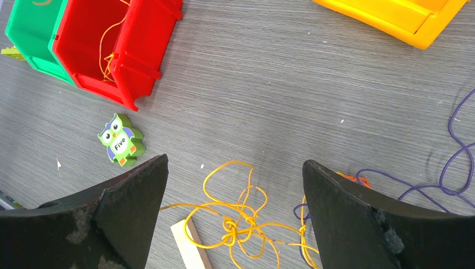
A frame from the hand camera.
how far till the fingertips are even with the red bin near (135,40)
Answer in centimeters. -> 18.3 centimeters
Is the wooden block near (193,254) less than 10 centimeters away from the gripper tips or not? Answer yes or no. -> no
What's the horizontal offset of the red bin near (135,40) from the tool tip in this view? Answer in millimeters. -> left by 119 millimeters
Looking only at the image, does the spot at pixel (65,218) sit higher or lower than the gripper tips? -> lower
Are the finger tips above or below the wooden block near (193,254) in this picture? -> above
